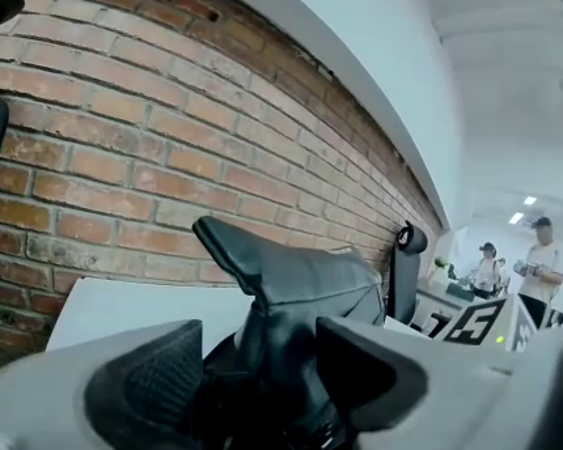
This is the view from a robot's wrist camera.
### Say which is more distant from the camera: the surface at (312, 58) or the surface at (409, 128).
the surface at (409, 128)

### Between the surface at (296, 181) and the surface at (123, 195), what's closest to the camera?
the surface at (123, 195)

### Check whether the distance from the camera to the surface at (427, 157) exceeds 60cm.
yes

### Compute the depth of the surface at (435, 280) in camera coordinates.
165.2cm

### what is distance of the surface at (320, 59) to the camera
46.4cm

